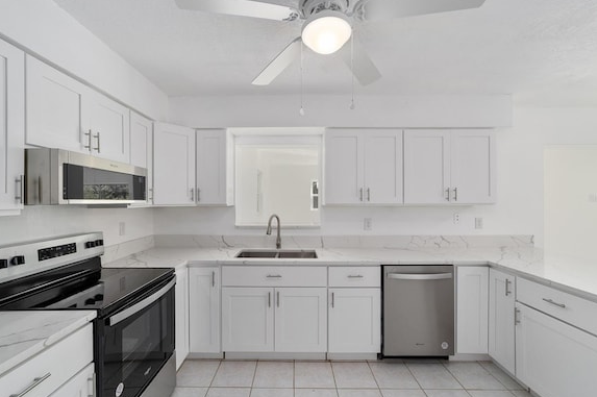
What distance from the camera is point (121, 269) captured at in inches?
83.3

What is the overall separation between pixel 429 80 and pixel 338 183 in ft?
3.88

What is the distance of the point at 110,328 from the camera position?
1.39 metres

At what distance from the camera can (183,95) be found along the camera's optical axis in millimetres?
2915

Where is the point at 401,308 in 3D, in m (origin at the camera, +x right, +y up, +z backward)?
(0.85, -0.91, -2.51)

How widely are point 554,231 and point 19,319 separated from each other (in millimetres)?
4540

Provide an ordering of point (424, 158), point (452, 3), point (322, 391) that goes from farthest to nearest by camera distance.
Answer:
point (424, 158), point (322, 391), point (452, 3)

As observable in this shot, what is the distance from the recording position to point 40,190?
1336 mm

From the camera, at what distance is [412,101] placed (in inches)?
115

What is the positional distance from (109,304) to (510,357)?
106 inches

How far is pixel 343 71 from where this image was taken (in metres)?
2.40

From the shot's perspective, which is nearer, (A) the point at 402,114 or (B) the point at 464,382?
(B) the point at 464,382

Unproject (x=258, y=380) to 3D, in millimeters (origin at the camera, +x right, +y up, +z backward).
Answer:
(-302, -1377, -2265)

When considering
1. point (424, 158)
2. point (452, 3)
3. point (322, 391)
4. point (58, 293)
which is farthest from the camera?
point (424, 158)

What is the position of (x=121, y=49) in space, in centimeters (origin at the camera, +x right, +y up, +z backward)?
(-120, 101, -201)

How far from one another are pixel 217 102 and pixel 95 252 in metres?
1.70

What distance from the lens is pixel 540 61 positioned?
88.7 inches

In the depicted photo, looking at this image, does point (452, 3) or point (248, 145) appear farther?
point (248, 145)

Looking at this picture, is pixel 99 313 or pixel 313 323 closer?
pixel 99 313

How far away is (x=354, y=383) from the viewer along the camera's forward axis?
7.39 feet

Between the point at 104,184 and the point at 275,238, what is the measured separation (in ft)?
5.82

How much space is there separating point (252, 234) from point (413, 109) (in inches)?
80.1

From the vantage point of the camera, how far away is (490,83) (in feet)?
8.76
